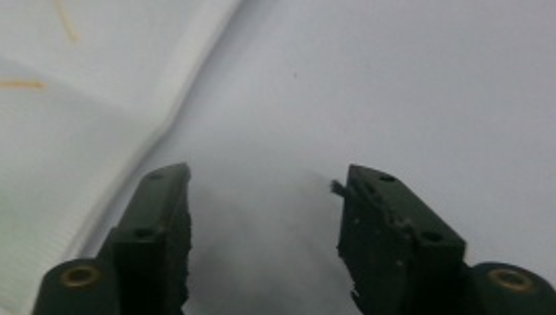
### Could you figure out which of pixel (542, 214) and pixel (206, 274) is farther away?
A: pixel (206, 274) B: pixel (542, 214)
B: pixel (542, 214)

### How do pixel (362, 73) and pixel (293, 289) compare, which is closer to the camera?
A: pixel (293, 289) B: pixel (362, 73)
A: pixel (293, 289)

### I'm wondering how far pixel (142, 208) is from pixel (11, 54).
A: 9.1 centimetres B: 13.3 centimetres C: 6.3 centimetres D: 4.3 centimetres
A: 9.1 centimetres

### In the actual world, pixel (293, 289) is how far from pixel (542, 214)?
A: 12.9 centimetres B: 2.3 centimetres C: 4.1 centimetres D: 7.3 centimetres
D: 7.3 centimetres

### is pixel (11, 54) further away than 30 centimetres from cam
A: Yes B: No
B: No

